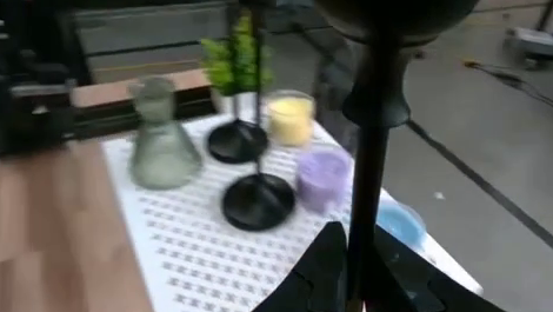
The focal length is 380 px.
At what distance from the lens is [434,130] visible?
7.361 feet

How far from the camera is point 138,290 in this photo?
463mm

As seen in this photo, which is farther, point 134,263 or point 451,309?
point 134,263

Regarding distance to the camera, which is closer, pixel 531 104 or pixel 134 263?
pixel 134 263

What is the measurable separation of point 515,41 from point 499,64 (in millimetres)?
407

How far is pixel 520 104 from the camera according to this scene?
8.242ft

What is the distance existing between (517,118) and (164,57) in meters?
2.48

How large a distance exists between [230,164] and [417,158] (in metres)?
1.82

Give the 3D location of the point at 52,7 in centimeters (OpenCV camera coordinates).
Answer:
(-49.1, -32.6, 91.5)

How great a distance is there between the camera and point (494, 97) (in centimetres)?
257.5

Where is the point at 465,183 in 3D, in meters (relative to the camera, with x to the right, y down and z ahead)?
(0.978, 0.139, 1.877)

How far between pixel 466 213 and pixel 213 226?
1683 millimetres

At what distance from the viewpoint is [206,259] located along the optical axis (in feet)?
1.02

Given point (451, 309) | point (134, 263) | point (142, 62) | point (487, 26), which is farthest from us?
point (487, 26)

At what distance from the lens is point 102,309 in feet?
1.46

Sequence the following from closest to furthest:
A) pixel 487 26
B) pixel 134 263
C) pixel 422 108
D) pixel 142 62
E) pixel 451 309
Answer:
1. pixel 451 309
2. pixel 134 263
3. pixel 422 108
4. pixel 142 62
5. pixel 487 26

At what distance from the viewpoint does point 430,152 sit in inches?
81.34

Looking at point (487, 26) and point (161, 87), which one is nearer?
point (161, 87)

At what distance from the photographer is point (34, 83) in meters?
0.47

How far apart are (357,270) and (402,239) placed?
0.20m

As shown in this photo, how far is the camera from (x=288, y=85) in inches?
103.49

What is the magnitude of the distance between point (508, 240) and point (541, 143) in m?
0.94

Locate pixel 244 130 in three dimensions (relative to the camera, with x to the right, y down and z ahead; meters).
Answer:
(-0.033, -0.027, 0.413)
